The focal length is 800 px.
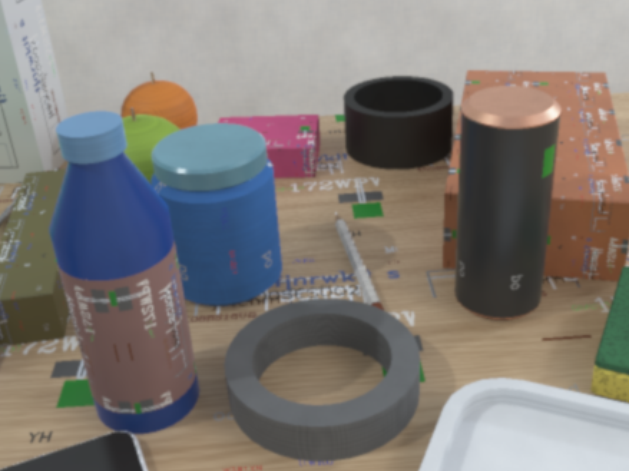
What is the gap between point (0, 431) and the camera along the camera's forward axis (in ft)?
1.42

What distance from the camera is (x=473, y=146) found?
17.26 inches

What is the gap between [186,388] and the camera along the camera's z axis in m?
0.43

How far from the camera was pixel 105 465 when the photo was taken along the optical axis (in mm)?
396

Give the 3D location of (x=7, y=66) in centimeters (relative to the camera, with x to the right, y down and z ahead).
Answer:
(-24.7, -13.6, 63.3)

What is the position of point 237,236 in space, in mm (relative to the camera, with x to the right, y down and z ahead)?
(-48, 1, 489)

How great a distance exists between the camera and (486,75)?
0.68 metres

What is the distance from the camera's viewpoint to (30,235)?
54.2 centimetres

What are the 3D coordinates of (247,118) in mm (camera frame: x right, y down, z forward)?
(-61, -106, 713)

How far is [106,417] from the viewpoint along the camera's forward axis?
1.397 ft

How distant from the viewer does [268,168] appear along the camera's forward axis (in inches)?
19.75

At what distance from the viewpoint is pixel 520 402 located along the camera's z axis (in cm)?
42.3
